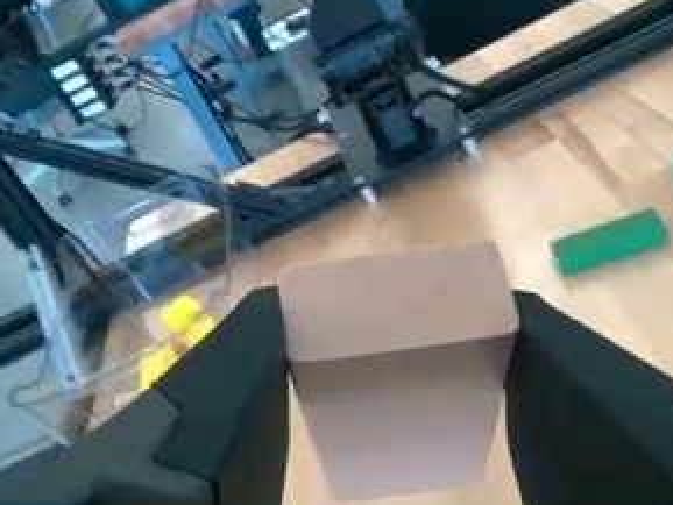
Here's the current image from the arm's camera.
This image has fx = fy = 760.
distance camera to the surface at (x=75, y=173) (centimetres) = 70.8
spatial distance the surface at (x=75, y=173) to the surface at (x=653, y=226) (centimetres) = 50.6
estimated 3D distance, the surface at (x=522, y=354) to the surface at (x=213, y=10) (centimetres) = 188.9
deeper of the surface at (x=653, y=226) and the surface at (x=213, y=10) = surface at (x=213, y=10)
